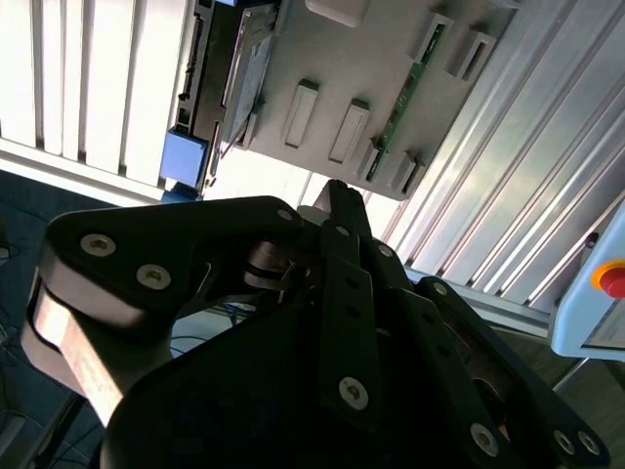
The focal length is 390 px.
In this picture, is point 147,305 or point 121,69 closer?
point 147,305

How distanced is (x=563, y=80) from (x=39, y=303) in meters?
0.39

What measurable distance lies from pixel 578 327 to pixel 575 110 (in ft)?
0.77

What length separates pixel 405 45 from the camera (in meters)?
0.31

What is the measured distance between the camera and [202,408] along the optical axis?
0.06 meters

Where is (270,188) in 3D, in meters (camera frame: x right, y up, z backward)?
(-0.041, 0.044, -0.390)

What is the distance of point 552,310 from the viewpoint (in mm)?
463

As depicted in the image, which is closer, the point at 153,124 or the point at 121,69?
the point at 121,69

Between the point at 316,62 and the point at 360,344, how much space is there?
287mm

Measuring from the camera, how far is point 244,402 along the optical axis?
0.06 metres

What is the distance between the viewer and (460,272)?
43.8 cm

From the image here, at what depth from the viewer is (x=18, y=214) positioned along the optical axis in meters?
1.42

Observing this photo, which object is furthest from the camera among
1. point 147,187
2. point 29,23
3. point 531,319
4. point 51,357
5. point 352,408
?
point 531,319

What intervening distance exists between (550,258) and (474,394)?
1.363 ft

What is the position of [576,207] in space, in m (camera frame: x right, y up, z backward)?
(0.269, 0.025, -0.388)

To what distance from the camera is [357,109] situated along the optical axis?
32.9 centimetres

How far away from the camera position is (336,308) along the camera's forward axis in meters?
0.09

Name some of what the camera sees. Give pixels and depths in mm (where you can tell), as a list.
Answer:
- disk (245, 68)
- grey holder (381, 59): 313 mm
